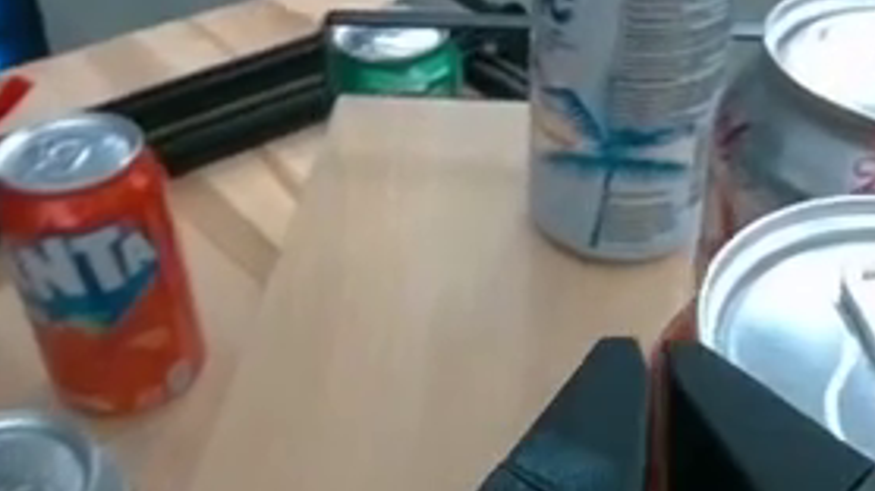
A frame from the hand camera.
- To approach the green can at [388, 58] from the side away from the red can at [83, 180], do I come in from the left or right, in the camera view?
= right
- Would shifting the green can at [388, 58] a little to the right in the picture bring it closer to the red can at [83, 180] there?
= no
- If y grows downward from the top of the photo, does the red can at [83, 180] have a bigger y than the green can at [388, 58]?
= yes
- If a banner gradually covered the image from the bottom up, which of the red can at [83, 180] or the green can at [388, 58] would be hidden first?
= the red can
